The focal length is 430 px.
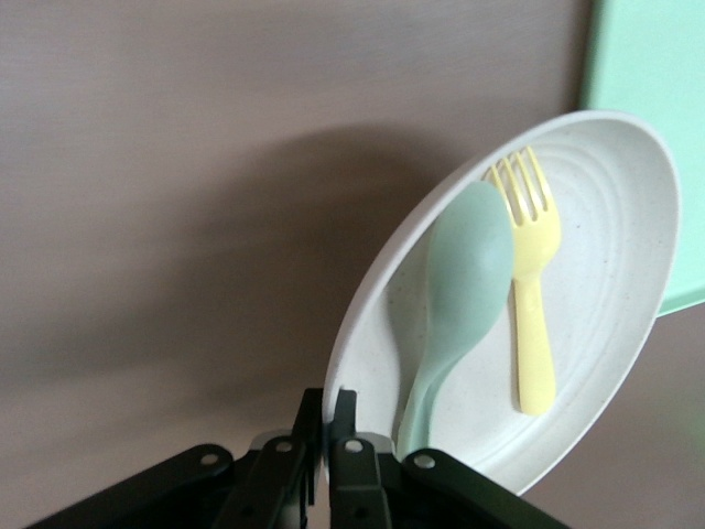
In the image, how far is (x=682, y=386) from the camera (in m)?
0.42

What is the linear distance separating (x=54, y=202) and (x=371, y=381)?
155mm

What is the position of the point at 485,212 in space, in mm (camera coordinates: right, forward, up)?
(46, 152, 20)

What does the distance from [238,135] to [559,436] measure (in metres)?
0.23

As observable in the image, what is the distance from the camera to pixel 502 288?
15.8 centimetres

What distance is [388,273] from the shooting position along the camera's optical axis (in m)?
0.13

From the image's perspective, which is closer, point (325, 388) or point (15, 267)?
point (325, 388)

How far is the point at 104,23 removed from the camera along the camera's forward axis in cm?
16.4

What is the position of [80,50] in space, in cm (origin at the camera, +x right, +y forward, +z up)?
(-10.7, 16.5, 8.5)

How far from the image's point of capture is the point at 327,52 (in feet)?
0.64

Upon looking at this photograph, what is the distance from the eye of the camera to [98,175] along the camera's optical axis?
7.22 inches

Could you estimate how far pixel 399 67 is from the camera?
208 millimetres

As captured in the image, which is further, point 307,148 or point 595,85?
point 595,85

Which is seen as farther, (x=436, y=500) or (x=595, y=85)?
(x=595, y=85)

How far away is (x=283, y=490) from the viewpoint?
0.10m

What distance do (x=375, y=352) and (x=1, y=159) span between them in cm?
16.8

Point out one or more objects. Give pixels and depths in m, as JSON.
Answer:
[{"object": "plate", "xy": [616, 220], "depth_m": 0.193}, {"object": "fork", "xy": [531, 288], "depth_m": 0.192}]

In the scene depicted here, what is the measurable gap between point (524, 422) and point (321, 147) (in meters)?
0.18
